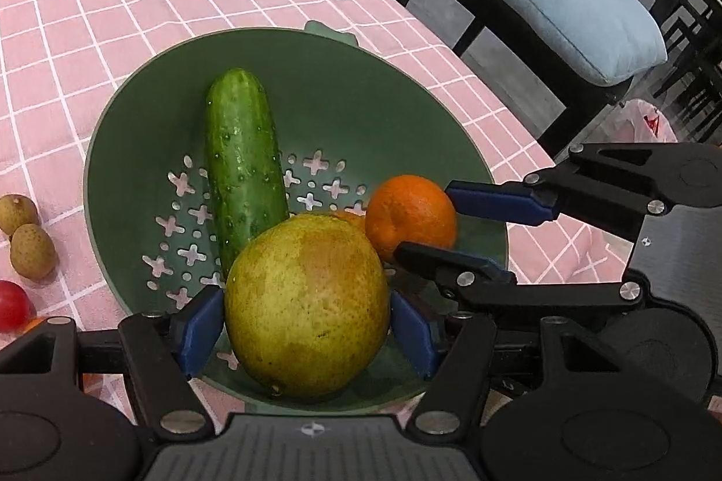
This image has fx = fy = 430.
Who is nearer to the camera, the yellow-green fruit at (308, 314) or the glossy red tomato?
the yellow-green fruit
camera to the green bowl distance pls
~26.0 cm
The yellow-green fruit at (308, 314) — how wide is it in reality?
~5.7 cm
